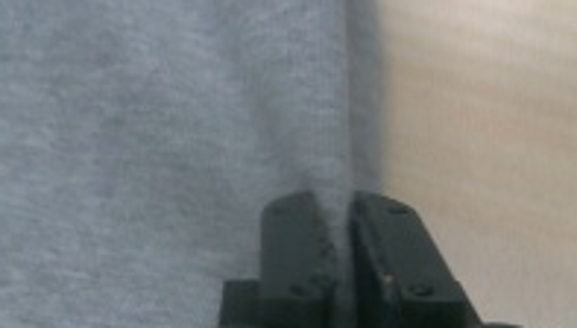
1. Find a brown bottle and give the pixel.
There isn't a brown bottle in this view.
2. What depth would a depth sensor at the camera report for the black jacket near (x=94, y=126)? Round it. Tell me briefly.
This photo doesn't show any black jacket.
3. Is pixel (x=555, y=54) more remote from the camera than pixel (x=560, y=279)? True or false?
true
